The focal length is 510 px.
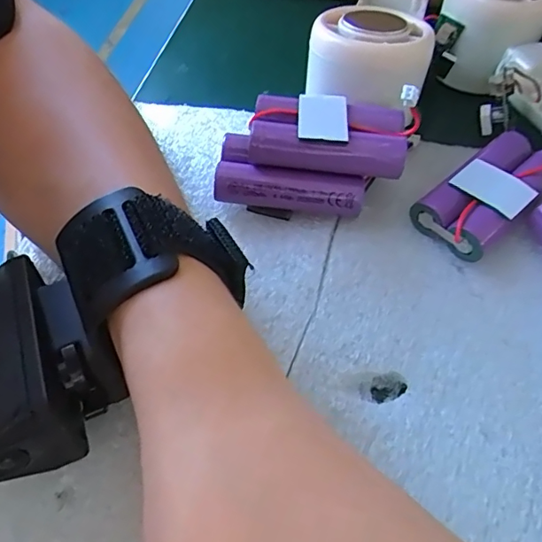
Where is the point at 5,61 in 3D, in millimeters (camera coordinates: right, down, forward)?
(-109, -86, 205)

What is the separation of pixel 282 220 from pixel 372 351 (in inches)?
2.82

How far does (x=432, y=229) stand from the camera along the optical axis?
22.4 cm

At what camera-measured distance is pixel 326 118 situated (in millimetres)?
227

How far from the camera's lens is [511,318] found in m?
0.205

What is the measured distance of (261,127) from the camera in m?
0.215

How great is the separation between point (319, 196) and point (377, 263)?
0.126ft

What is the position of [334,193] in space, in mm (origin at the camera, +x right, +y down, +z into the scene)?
(27, -33, 219)

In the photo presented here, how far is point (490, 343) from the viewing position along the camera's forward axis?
7.91 inches

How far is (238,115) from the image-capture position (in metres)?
0.273

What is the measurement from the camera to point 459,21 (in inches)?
10.75

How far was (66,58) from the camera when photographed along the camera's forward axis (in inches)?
8.72

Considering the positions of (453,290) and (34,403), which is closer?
(34,403)

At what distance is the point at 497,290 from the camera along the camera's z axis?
8.33 inches

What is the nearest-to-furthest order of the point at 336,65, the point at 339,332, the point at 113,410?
1. the point at 113,410
2. the point at 339,332
3. the point at 336,65

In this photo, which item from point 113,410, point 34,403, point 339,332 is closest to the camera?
point 34,403

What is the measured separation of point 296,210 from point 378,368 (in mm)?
78

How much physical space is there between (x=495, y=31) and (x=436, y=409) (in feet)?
0.683

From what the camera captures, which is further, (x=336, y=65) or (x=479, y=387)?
(x=336, y=65)

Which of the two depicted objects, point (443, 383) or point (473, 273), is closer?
point (443, 383)

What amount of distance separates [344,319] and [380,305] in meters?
0.016

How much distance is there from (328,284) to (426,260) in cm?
4.6

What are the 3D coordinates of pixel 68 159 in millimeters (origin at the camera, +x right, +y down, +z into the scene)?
(-71, -39, 176)
